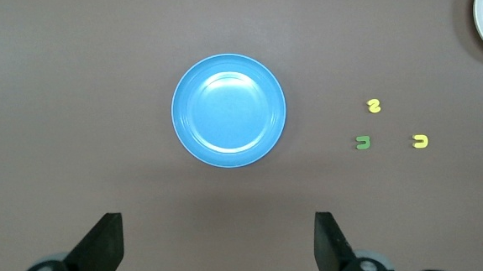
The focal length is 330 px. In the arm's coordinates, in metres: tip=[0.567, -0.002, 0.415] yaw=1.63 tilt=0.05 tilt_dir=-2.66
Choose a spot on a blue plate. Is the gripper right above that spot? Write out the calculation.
Blue plate: at (228, 112)
Spot straight below the gripper: (240, 121)
Gap right in the picture ≈ -0.019 m
Gap up in the picture ≈ 0.017 m
Picture right, in the arm's axes = (cos(yaw), sin(yaw)) = (cos(1.63), sin(1.63)) = (-0.059, 0.998)
Picture up, in the arm's axes = (-sin(yaw), cos(yaw)) = (-0.998, -0.059)
Move = gap right × picture right + gap up × picture up = -0.019 × (-0.059, 0.998) + 0.017 × (-0.998, -0.059) = (-0.016, -0.020) m
Goal = tip + move = (0.567, -0.002) + (-0.016, -0.020) = (0.551, -0.022) m
Length of the move = √((-0.016)² + (-0.020)²) = 0.026 m
Lined up (within 0.02 m)? 0.026 ≥ 0.02, so no
